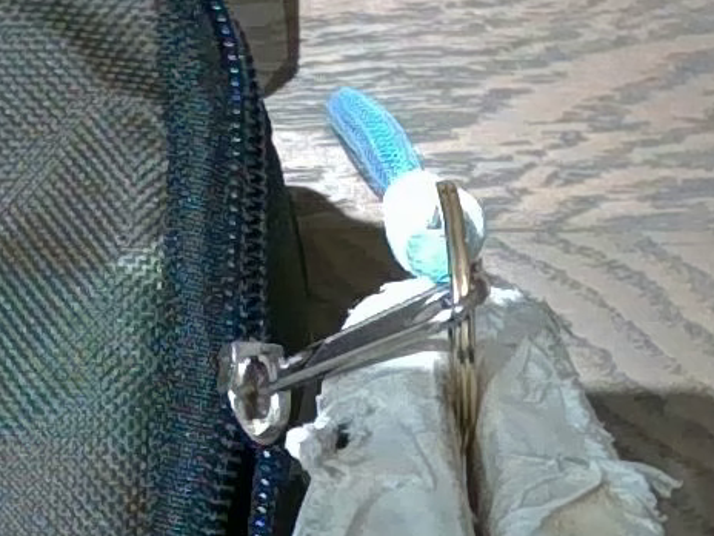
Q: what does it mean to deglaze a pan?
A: adding liquid to loosen the browned bits
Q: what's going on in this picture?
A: two ragged white-wrapped fingers are at a metal ring hanging from the zipper of a dark fabric bag, with a blue cord and white bead also attached, on a wood-grain surface.
Q: The surface at (636, 148) is how far from the camera? A rough figure will do. Reply in plain English.
A: Looks like 12 inches.
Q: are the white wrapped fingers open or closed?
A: they look closed, or nearly so
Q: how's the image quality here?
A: it's a bit grainy and over-sharpened, with bright spots washed out on the white parts.
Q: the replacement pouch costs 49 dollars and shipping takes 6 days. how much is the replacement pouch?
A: the replacement pouch costs 49 dollars.
